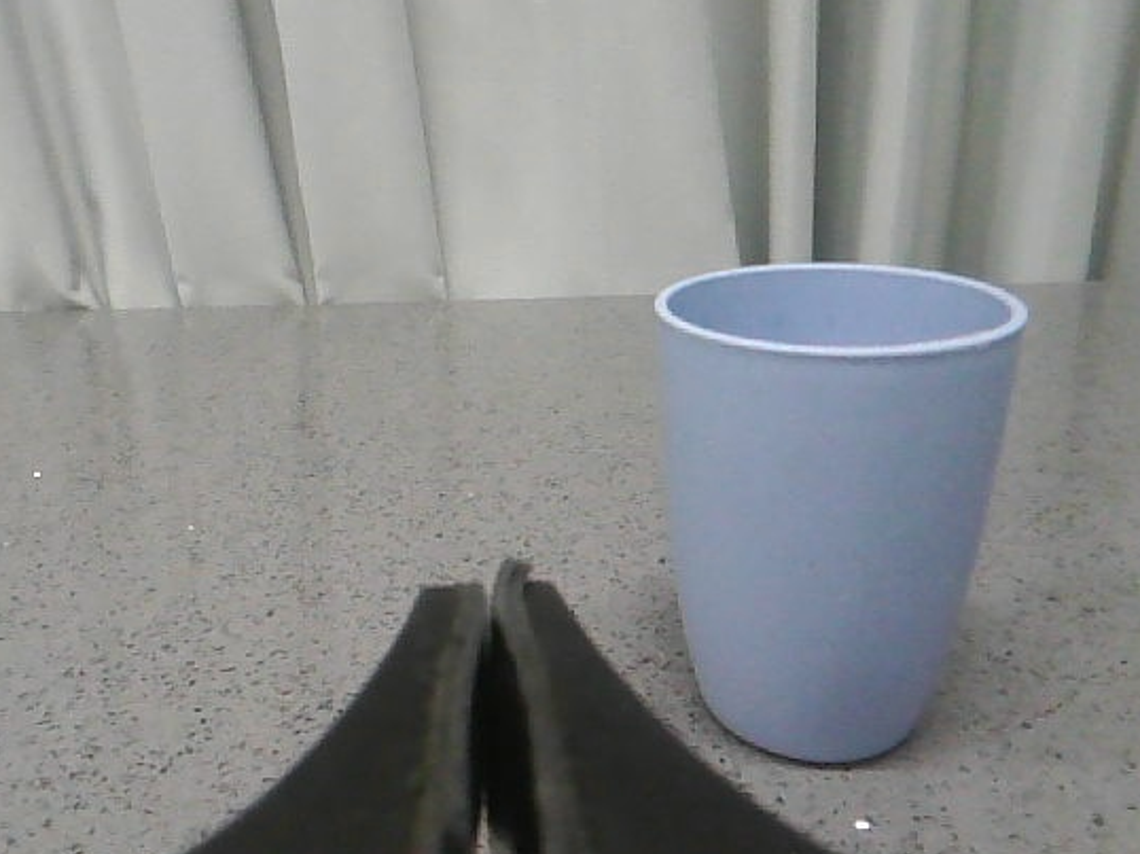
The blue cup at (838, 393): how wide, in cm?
6.7

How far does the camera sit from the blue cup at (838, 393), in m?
0.201

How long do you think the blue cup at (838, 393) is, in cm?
12.0

